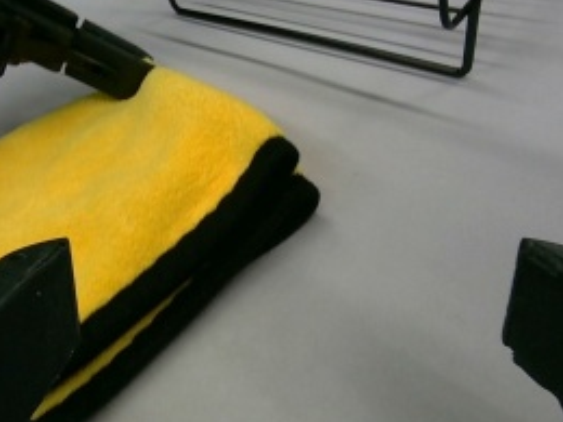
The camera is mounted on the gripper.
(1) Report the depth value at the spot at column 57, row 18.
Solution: 23.0 cm.
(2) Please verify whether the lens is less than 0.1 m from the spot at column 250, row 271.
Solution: No.
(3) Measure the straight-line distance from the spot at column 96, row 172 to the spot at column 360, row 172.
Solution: 11.0 cm.
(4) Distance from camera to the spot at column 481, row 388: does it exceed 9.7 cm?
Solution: Yes.
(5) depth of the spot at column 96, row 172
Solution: 19.4 cm.
